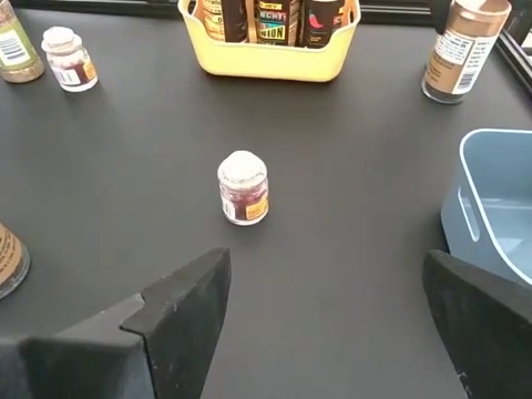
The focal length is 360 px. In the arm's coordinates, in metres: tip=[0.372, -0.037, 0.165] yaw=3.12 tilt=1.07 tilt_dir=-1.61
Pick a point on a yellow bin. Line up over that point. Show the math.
Yellow bin: pixel (248, 60)
Spot straight below the gripper: (305, 394)
Gap right in the picture ≈ -0.064 m
Gap up in the picture ≈ 0.342 m
Picture right, in the arm's axes = (cos(yaw), sin(yaw)) = (cos(3.12), sin(3.12)) = (-1.000, 0.022)
Picture up, in the arm's axes = (-sin(yaw), cos(yaw)) = (-0.022, -1.000)
Move = gap right × picture right + gap up × picture up = -0.064 × (-1.000, 0.022) + 0.342 × (-0.022, -1.000) = (0.056, -0.343) m
Goal = tip + move = (0.372, -0.037) + (0.056, -0.343) = (0.428, -0.380) m
Distance to move = √(0.056² + (-0.343)²) = 0.348 m
Lined up before the move (within 0.02 m)? 0.348 ≥ 0.02, so no
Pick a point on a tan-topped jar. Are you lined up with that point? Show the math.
Tan-topped jar: pixel (461, 51)
Spot straight below the gripper: (305, 394)
Gap right in the picture ≈ 0.175 m
Gap up in the picture ≈ 0.327 m
Picture right, in the arm's axes = (cos(yaw), sin(yaw)) = (cos(3.12), sin(3.12)) = (-1.000, 0.022)
Picture up, in the arm's axes = (-sin(yaw), cos(yaw)) = (-0.022, -1.000)
Move = gap right × picture right + gap up × picture up = 0.175 × (-1.000, 0.022) + 0.327 × (-0.022, -1.000) = (-0.182, -0.323) m
Goal = tip + move = (0.372, -0.037) + (-0.182, -0.323) = (0.190, -0.360) m
Distance to move = √((-0.182)² + (-0.323)²) = 0.371 m
Lined up (within 0.02 m)? 0.371 ≥ 0.02, so no
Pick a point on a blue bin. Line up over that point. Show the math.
Blue bin: pixel (522, 167)
Spot straight below the gripper: (305, 394)
Gap right in the picture ≈ 0.194 m
Gap up in the picture ≈ 0.172 m
Picture right, in the arm's axes = (cos(yaw), sin(yaw)) = (cos(3.12), sin(3.12)) = (-1.000, 0.022)
Picture up, in the arm's axes = (-sin(yaw), cos(yaw)) = (-0.022, -1.000)
Move = gap right × picture right + gap up × picture up = 0.194 × (-1.000, 0.022) + 0.172 × (-0.022, -1.000) = (-0.198, -0.168) m
Goal = tip + move = (0.372, -0.037) + (-0.198, -0.168) = (0.174, -0.205) m
Distance to move = √((-0.198)² + (-0.168)²) = 0.260 m
Lined up before the move (within 0.02 m)? 0.260 ≥ 0.02, so no
